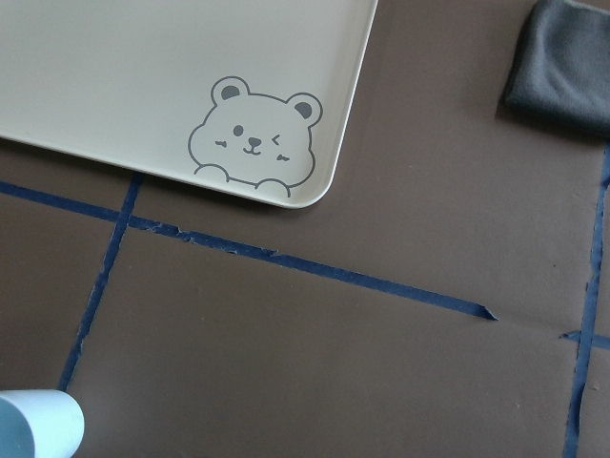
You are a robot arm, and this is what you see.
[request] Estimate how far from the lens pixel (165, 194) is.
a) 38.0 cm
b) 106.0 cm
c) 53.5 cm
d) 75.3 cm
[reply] a
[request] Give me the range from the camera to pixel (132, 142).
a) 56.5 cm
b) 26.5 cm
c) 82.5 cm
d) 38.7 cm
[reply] d
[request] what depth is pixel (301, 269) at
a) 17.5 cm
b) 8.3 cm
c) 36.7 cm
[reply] c
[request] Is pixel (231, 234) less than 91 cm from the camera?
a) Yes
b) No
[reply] a
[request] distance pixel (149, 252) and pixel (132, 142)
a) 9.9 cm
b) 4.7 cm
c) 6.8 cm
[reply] a
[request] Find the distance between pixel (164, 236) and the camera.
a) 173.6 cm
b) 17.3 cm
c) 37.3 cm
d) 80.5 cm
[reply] c
